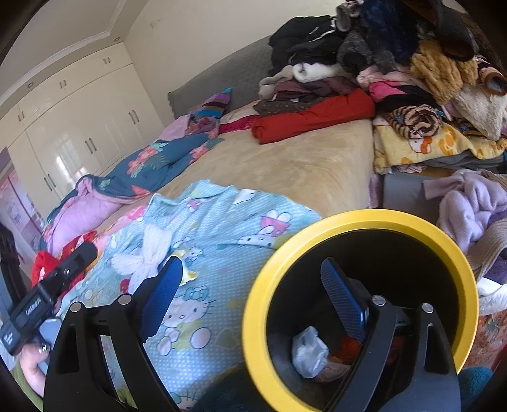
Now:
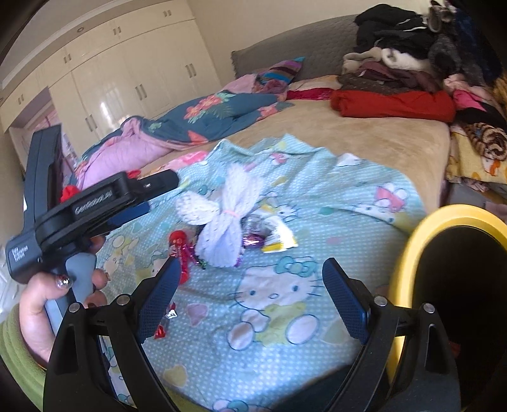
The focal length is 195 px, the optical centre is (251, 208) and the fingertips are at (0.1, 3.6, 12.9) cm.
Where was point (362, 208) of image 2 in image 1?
[244, 239]
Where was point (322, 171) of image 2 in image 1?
[223, 211]
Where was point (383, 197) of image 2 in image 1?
[267, 225]
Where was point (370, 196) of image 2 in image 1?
[256, 226]
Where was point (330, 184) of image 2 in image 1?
[227, 222]
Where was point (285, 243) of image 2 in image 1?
[184, 278]
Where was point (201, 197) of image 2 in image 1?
[128, 255]
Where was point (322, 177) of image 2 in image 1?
[222, 217]
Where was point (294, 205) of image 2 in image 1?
[199, 246]
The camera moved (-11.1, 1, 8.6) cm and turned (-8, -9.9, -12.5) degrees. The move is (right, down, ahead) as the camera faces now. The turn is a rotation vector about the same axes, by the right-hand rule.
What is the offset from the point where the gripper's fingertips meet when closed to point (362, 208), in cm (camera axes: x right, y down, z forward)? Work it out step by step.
Same point in image 1: (244, 239)
Lens distortion: too large to triangulate
Depth by eye ≈ 23.0 cm
Right of the camera ≈ 14.8 cm
Down from the camera ≈ 0.0 cm
Offset = (right, down, depth) − fingertips = (14.8, 0.0, 23.0) − (0.1, 3.6, 12.9) = (14.7, -3.6, 10.1) cm
Is that point where the fingertips would close? no
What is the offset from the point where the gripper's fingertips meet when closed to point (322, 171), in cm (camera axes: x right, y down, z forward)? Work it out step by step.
Same point in image 1: (223, 211)
Lens distortion: too large to triangulate
Depth by eye ≈ 33.8 cm
Right of the camera ≈ 13.0 cm
Down from the camera ≈ -6.8 cm
Offset = (right, down, depth) − fingertips = (13.0, -6.8, 33.8) − (0.1, 3.6, 12.9) = (12.9, -10.4, 20.9) cm
Is that point where the fingertips would close? no
